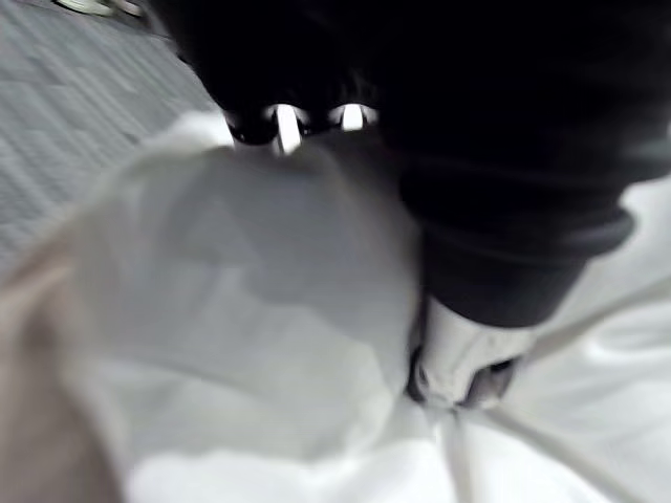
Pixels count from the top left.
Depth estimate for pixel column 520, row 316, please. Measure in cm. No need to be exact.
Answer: 9cm
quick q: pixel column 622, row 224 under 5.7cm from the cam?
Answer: no
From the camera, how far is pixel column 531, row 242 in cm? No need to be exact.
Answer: 8cm
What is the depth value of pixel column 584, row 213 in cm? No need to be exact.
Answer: 7cm
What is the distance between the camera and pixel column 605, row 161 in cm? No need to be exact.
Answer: 6cm
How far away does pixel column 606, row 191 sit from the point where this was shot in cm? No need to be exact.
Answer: 7cm
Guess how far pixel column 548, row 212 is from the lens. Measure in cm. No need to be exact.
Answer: 7cm
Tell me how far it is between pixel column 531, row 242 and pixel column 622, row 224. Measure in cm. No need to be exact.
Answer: 2cm
